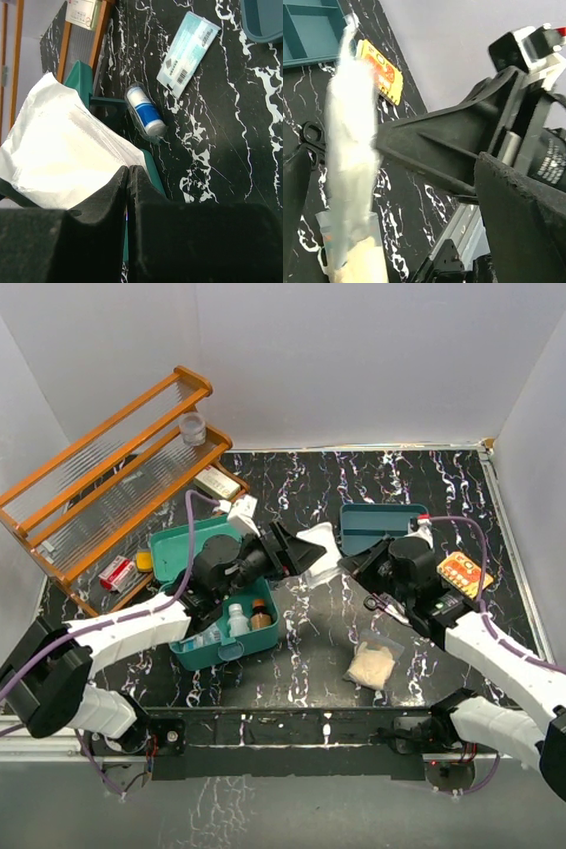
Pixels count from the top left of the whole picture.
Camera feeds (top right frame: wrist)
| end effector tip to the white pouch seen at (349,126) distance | 1.3 inches |
